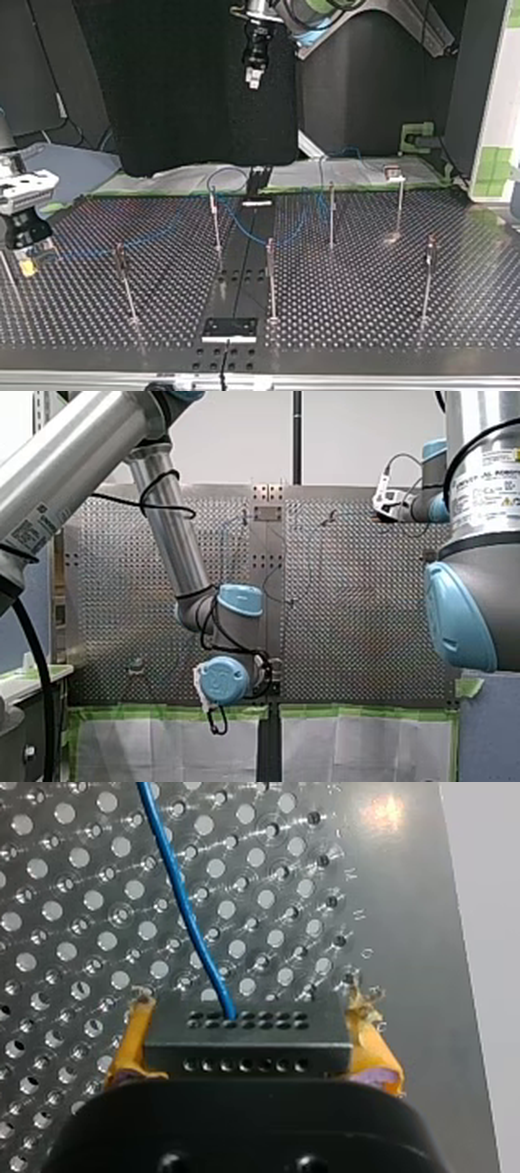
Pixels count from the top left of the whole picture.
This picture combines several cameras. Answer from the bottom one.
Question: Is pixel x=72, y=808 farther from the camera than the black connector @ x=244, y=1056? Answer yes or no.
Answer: yes

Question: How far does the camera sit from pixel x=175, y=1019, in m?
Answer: 0.122 m or so.

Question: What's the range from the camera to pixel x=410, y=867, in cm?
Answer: Looks like 26.9 cm.

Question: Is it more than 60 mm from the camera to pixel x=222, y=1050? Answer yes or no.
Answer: yes

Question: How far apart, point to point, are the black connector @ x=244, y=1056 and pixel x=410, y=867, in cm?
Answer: About 18.4 cm.

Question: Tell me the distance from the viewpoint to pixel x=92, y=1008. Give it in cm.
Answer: Depth: 26.8 cm.

